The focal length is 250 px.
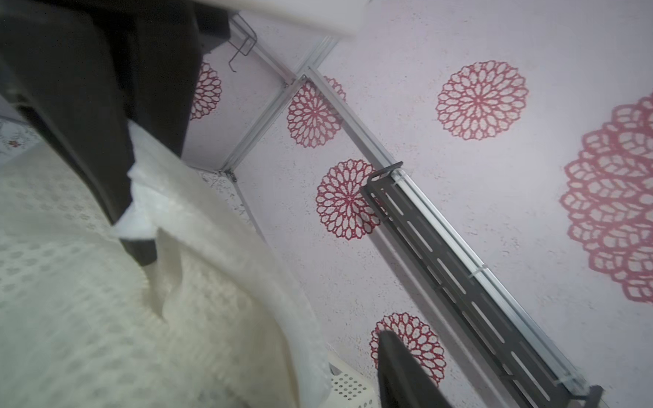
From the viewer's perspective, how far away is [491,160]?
53.8 cm

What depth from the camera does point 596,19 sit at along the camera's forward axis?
480 mm

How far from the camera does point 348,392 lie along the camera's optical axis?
1.815ft

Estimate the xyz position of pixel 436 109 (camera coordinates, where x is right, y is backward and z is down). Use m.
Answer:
(0.261, -0.599, -0.212)

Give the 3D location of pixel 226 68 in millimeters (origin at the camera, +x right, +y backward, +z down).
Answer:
(-266, -645, -334)

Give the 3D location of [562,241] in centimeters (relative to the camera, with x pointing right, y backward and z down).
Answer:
(44.4, -47.8, 6.6)

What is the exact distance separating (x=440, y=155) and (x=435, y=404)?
594mm

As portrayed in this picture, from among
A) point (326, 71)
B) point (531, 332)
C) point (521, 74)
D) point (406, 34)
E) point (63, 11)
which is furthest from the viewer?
point (326, 71)

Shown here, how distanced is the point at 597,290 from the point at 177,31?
680 mm

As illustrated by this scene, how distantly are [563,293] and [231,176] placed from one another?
92.0cm

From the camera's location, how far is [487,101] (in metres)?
0.551

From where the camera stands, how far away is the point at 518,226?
1.670ft

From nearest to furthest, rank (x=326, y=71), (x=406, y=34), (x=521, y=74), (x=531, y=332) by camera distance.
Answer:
(x=531, y=332) → (x=521, y=74) → (x=406, y=34) → (x=326, y=71)

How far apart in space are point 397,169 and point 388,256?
0.669 ft

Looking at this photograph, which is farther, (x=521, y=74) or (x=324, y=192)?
(x=324, y=192)

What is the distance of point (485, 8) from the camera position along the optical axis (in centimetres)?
56.8

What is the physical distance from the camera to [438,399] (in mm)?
65

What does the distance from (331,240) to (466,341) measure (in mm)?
375

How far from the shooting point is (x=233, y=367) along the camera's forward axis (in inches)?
2.77

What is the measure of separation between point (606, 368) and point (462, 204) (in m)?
0.343

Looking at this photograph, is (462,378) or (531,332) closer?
(531,332)

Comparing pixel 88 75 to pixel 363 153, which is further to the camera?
pixel 363 153

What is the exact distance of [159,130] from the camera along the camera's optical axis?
0.084m
